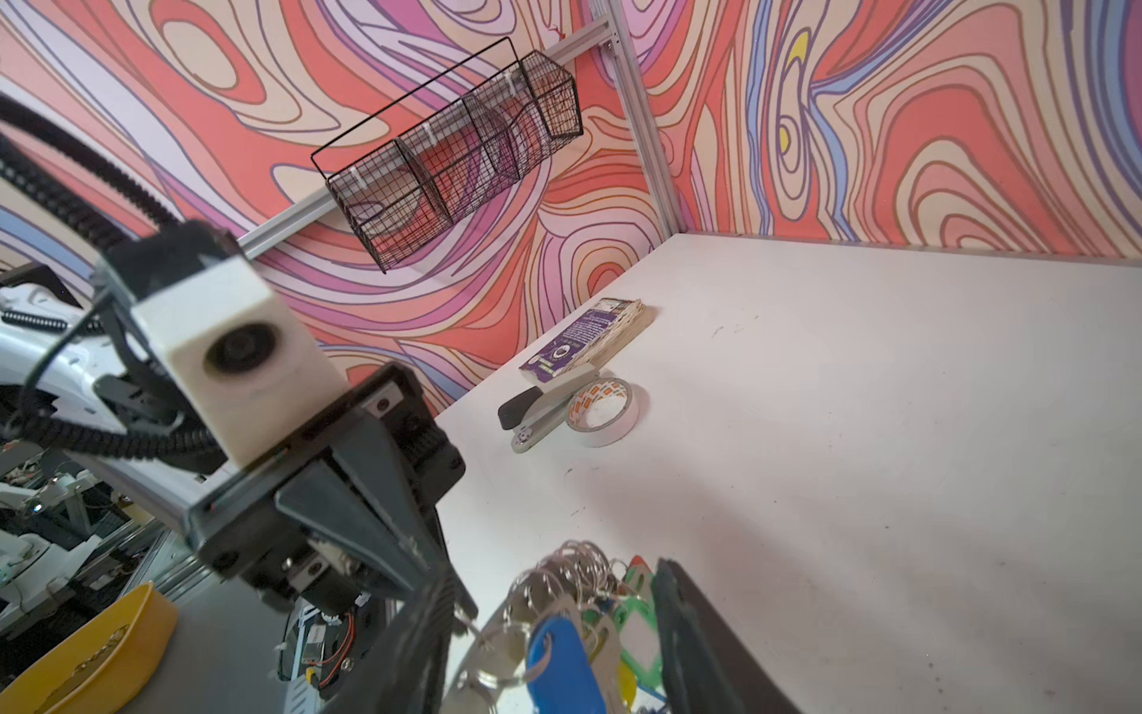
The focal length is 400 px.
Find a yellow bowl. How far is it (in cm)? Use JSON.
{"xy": [140, 611], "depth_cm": 54.8}
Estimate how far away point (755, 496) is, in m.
0.341
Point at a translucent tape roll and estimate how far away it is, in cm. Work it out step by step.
Position in the image: (604, 407)
Endpoints: (574, 432), (633, 391)
Span in the image = √((633 - 574)² + (432 - 391)²) = 72 px
Physical span ≈ 8.6 cm
Distance from the camera = focal length · physical span / span in the image = 400 · 8.6 / 72 = 47.8 cm
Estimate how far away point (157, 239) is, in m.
0.116
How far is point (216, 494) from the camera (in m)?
0.157
